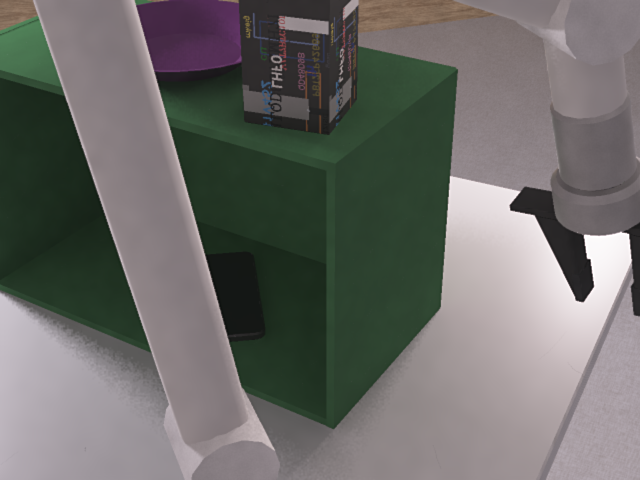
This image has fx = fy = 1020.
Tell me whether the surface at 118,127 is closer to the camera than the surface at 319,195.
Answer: yes
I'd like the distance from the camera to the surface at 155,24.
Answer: about 93.7 cm
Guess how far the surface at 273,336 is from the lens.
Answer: about 95.2 cm
